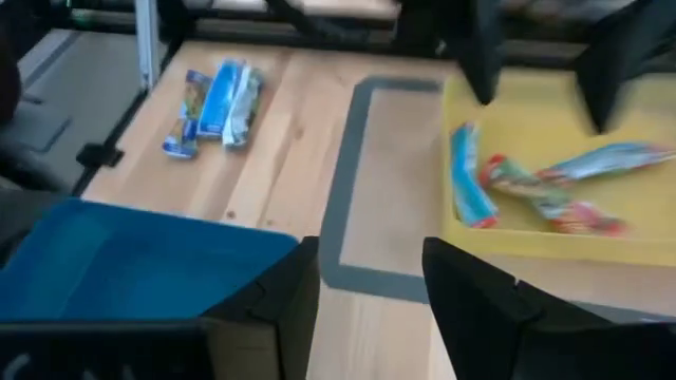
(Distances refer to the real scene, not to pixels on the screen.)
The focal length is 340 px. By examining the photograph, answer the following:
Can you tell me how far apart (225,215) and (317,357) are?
17.9cm

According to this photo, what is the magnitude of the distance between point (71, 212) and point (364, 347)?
31.4 cm

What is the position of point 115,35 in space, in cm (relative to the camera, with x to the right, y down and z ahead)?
(-38.1, -26.6, 57.6)

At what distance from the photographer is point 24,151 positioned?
458mm

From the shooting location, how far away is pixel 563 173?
0.347m

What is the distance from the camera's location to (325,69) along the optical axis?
486 millimetres

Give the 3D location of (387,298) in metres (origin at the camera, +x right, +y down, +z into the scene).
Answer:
(0.045, 0.099, 0.318)

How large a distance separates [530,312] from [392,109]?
15.57 inches

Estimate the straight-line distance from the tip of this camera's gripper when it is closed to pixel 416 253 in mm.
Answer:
240

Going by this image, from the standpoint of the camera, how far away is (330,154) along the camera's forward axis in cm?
40.9

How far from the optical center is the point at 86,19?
57.7 cm

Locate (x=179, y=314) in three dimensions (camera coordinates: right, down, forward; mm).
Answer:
(-156, 119, 331)

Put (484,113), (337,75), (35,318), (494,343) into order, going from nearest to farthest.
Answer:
(494,343)
(35,318)
(484,113)
(337,75)

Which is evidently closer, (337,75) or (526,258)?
(526,258)

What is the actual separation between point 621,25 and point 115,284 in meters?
0.465

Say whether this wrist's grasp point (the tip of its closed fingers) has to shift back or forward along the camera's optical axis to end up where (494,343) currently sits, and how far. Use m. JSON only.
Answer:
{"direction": "back", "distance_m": 0.042}

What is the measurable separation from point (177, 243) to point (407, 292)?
9.21 inches

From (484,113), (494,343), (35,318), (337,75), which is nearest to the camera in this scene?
(494,343)

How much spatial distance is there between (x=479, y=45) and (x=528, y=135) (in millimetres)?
257

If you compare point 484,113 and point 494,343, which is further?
point 484,113

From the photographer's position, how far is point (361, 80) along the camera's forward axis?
1.531 ft

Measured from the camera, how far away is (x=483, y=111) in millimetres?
402

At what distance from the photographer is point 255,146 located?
0.427 meters

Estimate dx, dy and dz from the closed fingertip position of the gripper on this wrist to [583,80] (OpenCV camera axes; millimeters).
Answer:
(140, -87, 99)

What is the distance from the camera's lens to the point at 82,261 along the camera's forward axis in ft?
1.174

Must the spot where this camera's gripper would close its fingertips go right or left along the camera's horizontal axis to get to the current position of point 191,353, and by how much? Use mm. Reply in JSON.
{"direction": "left", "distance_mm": 26}

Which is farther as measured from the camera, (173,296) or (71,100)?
(71,100)
